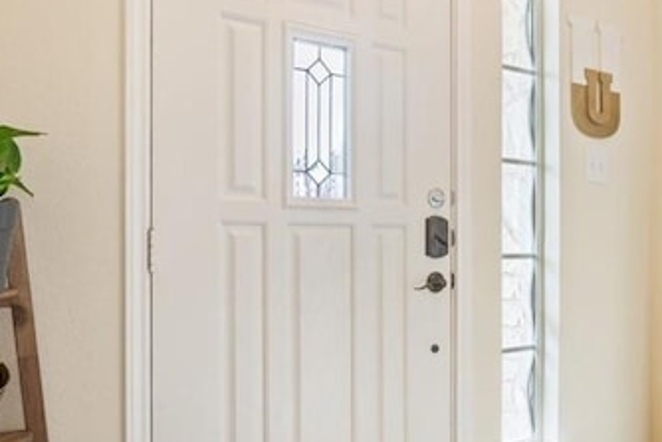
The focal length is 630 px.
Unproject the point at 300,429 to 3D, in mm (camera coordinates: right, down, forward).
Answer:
(-88, 636, 1936)

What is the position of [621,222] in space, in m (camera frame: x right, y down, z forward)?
(1.24, 0.01, 2.56)

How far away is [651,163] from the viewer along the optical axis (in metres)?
2.66

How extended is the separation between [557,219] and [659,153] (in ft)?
2.22

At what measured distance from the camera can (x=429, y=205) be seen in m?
2.13

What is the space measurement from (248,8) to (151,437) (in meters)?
1.22

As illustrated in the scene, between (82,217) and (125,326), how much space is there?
299 millimetres

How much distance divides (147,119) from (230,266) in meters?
0.45

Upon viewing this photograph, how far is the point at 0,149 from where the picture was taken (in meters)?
1.39

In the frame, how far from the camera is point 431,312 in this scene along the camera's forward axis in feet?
6.97

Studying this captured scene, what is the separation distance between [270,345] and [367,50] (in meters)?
0.97

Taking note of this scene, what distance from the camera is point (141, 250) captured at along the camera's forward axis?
1768 mm

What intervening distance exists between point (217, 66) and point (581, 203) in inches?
58.8

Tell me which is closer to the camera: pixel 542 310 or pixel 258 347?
pixel 258 347

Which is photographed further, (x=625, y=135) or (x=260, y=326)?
(x=625, y=135)

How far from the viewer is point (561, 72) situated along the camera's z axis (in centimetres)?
242

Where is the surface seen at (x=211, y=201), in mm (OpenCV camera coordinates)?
(-326, -53, 1855)

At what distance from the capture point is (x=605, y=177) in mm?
2517

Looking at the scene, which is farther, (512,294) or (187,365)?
(512,294)

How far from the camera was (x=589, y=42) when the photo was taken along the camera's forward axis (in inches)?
98.3

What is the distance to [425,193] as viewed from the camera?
2126 millimetres
